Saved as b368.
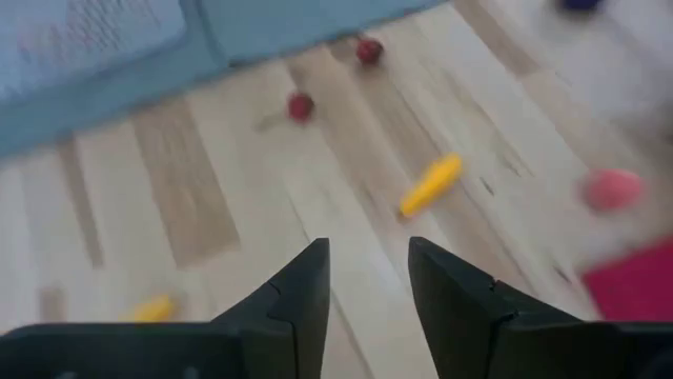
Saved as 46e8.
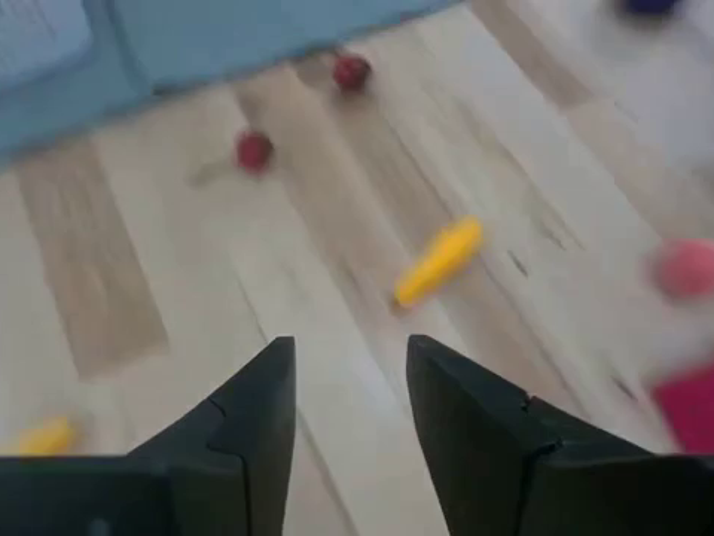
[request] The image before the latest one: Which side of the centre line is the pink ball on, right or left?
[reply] right
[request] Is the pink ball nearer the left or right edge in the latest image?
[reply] right
